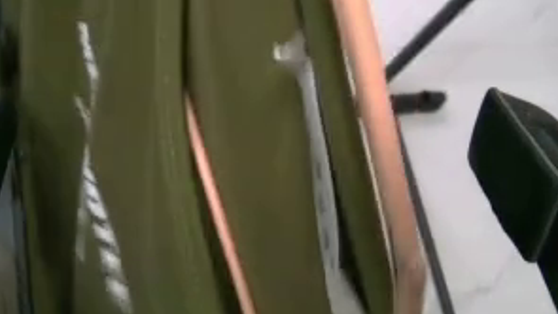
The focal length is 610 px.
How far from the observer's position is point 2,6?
35.8 cm

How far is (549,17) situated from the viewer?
59.97 inches

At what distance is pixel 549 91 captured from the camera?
1.442 m

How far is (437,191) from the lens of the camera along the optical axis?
1.273m

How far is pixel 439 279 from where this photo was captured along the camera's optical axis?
3.916 feet

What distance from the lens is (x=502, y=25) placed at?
1.476m

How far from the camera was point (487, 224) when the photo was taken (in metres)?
1.274

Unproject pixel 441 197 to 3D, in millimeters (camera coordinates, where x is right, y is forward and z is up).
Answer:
(317, 1270, -79)

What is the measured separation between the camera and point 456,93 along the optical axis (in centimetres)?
137.2

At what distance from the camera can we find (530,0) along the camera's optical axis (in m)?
1.527
